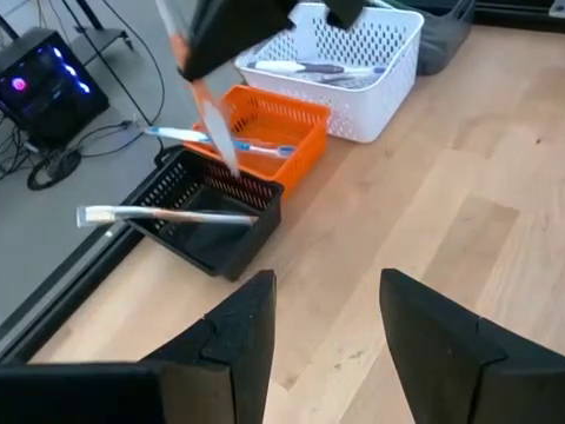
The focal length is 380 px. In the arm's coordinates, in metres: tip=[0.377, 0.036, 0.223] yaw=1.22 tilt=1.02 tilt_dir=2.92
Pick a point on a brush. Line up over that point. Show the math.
Brush: pixel (92, 216)
Spot straight below the gripper: (364, 422)
Gap right in the picture: about -0.253 m
Gap up in the picture: about 0.186 m
Picture right, in the arm's axes = (cos(yaw), sin(yaw)) = (cos(1.22), sin(1.22)) = (0.344, 0.939)
Picture up, in the arm's axes = (-sin(yaw), cos(yaw)) = (-0.939, 0.344)
Move = gap right * picture right + gap up * picture up = -0.253 * (0.344, 0.939) + 0.186 * (-0.939, 0.344) = (-0.262, -0.174) m
Target = tip + move = (0.377, 0.036) + (-0.262, -0.174) = (0.115, -0.138) m
Length of the move = sqrt((-0.262)^2 + (-0.174)^2) = 0.315 m
Lined up before the move (within 0.02 m)? 0.315 >= 0.02, so no
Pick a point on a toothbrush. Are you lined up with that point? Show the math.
Toothbrush: pixel (171, 131)
Spot straight below the gripper: (364, 422)
Gap right in the picture: about -0.187 m
Gap up in the picture: about 0.300 m
Picture right, in the arm's axes = (cos(yaw), sin(yaw)) = (cos(1.22), sin(1.22)) = (0.344, 0.939)
Picture up, in the arm's axes = (-sin(yaw), cos(yaw)) = (-0.939, 0.344)
Move = gap right * picture right + gap up * picture up = -0.187 * (0.344, 0.939) + 0.300 * (-0.939, 0.344) = (-0.346, -0.072) m
Target = tip + move = (0.377, 0.036) + (-0.346, -0.072) = (0.031, -0.036) m
Length of the move = sqrt((-0.346)^2 + (-0.072)^2) = 0.353 m
Lined up (within 0.02 m)? 0.353 >= 0.02, so no
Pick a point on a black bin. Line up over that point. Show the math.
Black bin: pixel (194, 184)
Spot straight below the gripper: (364, 422)
Gap right in the picture: about -0.175 m
Gap up in the picture: about 0.263 m
Picture right, in the arm's axes = (cos(yaw), sin(yaw)) = (cos(1.22), sin(1.22)) = (0.344, 0.939)
Picture up, in the arm's axes = (-sin(yaw), cos(yaw)) = (-0.939, 0.344)
Move = gap right * picture right + gap up * picture up = -0.175 * (0.344, 0.939) + 0.263 * (-0.939, 0.344) = (-0.307, -0.074) m
Target = tip + move = (0.377, 0.036) + (-0.307, -0.074) = (0.070, -0.038) m
Length of the move = sqrt((-0.307)^2 + (-0.074)^2) = 0.316 m
Lined up before the move (within 0.02 m)? 0.316 >= 0.02, so no
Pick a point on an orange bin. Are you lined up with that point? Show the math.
Orange bin: pixel (272, 118)
Spot straight below the gripper: (364, 422)
Gap right in the picture: about -0.076 m
Gap up in the picture: about 0.346 m
Picture right, in the arm's axes = (cos(yaw), sin(yaw)) = (cos(1.22), sin(1.22)) = (0.344, 0.939)
Picture up, in the arm's axes = (-sin(yaw), cos(yaw)) = (-0.939, 0.344)
Move = gap right * picture right + gap up * picture up = -0.076 * (0.344, 0.939) + 0.346 * (-0.939, 0.344) = (-0.351, 0.048) m
Target = tip + move = (0.377, 0.036) + (-0.351, 0.048) = (0.026, 0.084) m
Length of the move = sqrt((-0.351)^2 + 0.048^2) = 0.354 m
Lined up (within 0.02 m)? 0.354 >= 0.02, so no
